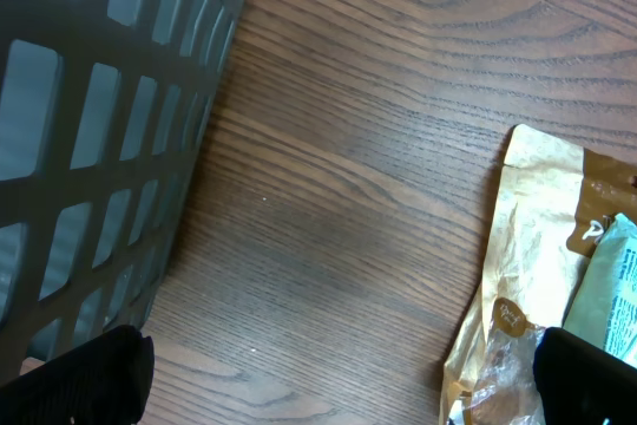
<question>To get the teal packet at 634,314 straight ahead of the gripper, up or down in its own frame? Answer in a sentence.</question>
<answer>Move the gripper down.</answer>
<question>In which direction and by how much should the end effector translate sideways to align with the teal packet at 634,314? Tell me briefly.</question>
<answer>Close to 16 cm to the right.</answer>
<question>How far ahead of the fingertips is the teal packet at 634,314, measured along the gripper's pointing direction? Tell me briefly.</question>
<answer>8 cm.</answer>
